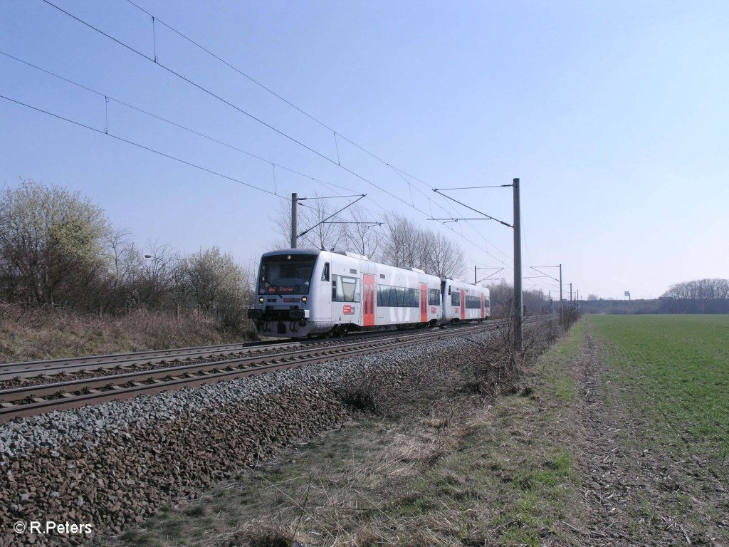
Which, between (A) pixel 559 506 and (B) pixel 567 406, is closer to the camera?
(A) pixel 559 506

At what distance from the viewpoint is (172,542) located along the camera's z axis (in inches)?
213

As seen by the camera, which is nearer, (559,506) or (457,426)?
(559,506)

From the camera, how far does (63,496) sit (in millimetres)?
5547

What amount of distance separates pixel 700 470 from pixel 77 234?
104ft

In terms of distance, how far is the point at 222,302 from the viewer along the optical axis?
27.1 meters

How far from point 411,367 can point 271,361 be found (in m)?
4.07

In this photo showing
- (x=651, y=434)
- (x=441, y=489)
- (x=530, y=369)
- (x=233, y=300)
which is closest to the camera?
(x=441, y=489)

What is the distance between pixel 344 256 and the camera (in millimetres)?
21297

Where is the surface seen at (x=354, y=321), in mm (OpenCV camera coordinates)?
(-373, 1865, 22109)

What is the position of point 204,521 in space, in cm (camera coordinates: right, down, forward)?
(-166, 257, 591)

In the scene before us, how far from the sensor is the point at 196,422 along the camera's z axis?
791 centimetres

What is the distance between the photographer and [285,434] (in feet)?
29.5

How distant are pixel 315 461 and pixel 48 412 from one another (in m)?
3.49

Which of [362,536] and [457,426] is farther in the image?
[457,426]

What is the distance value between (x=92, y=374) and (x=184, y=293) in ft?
73.3

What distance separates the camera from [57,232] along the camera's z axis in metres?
30.2

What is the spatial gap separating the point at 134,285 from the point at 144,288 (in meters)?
0.45

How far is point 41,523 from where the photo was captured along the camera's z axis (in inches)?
205

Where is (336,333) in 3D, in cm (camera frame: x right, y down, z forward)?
(-109, 232, 2198)

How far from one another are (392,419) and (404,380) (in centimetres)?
335

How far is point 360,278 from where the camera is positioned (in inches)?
883

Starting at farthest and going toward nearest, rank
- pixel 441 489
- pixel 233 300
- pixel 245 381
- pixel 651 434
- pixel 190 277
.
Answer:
pixel 190 277
pixel 233 300
pixel 245 381
pixel 651 434
pixel 441 489
